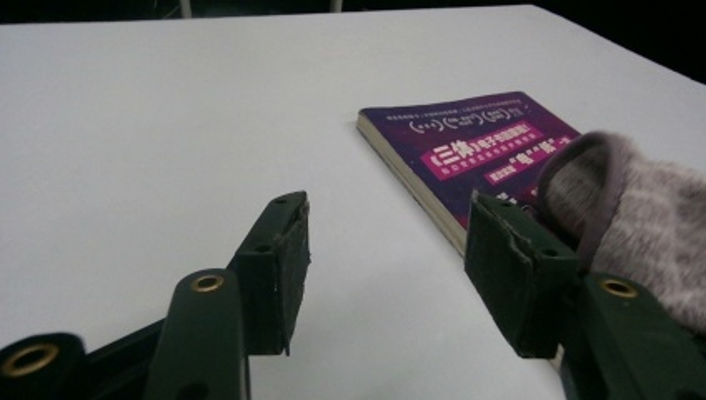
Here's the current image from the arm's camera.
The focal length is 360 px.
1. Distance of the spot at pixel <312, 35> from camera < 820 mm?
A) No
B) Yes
B) Yes
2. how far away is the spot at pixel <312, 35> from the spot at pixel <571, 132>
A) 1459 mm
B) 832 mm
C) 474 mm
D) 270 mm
D) 270 mm
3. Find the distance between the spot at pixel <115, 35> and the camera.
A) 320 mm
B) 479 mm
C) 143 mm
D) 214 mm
A) 320 mm
